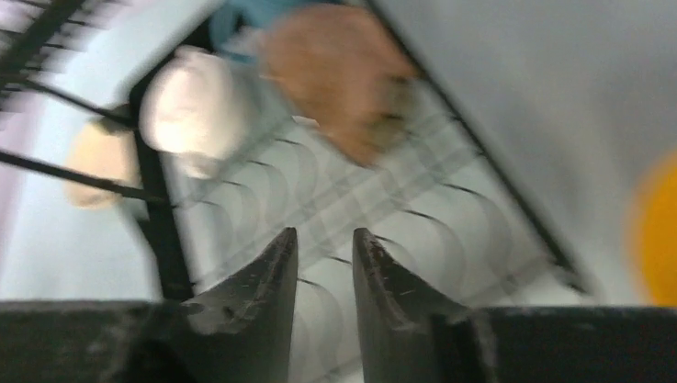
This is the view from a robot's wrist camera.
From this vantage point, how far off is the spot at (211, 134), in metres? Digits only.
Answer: 0.376
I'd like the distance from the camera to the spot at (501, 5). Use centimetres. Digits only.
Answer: 32.9
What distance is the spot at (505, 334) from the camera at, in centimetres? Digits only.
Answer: 3.4
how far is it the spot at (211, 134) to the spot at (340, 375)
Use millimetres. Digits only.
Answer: 242
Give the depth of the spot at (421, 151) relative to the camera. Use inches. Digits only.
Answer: 12.0
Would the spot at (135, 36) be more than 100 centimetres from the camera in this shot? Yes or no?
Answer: No.
